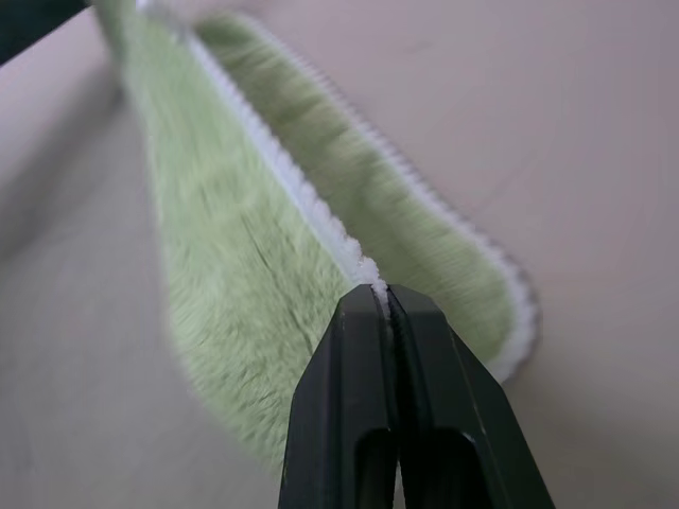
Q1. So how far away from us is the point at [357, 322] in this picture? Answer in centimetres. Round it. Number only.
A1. 7

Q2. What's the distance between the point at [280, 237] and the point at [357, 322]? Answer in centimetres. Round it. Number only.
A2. 6

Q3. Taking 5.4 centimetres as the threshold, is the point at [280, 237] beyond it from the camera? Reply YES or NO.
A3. YES

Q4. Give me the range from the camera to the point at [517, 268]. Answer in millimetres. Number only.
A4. 134

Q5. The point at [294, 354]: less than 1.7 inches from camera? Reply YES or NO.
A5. NO

